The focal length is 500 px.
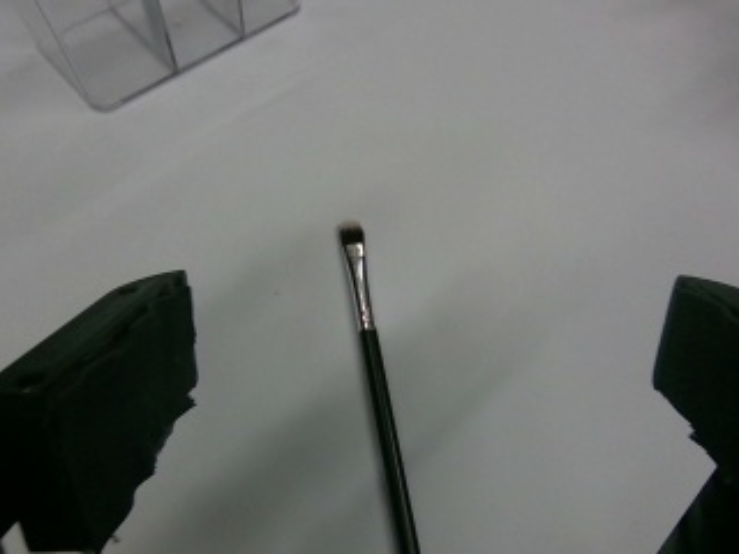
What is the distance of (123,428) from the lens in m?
0.07

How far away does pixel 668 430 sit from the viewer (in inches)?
8.42

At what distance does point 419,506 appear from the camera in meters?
0.19

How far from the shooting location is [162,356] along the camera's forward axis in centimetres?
8.0

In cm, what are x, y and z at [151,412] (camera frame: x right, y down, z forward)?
(-3.3, 2.1, 7.7)

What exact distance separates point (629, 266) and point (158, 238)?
0.727 feet

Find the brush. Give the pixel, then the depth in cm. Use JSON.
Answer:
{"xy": [379, 382], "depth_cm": 20.4}

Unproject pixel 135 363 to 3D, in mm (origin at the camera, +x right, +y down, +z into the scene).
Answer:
(-34, 13, 73)

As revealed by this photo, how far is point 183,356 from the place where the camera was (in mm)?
85

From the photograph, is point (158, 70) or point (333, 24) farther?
point (333, 24)

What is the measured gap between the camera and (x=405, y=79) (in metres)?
0.27

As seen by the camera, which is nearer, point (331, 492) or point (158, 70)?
point (331, 492)

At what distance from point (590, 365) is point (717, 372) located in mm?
155

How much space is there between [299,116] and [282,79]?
0.085ft

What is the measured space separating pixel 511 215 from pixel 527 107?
7.4cm

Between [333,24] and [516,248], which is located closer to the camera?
[516,248]

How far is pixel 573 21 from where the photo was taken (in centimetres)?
31.2

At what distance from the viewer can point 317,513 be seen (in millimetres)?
184
